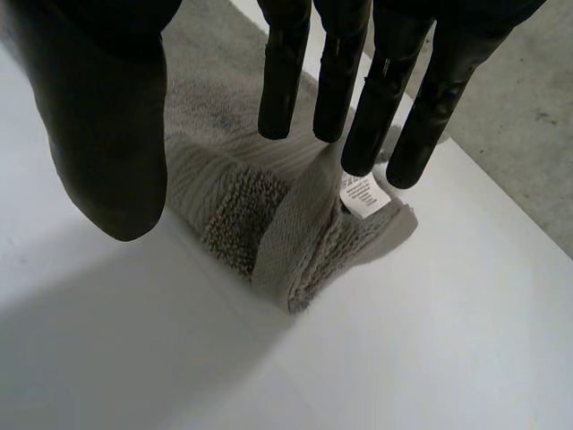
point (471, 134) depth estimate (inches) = 22.0
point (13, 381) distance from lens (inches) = 7.3
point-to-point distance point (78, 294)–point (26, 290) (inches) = 1.1
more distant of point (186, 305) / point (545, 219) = point (545, 219)
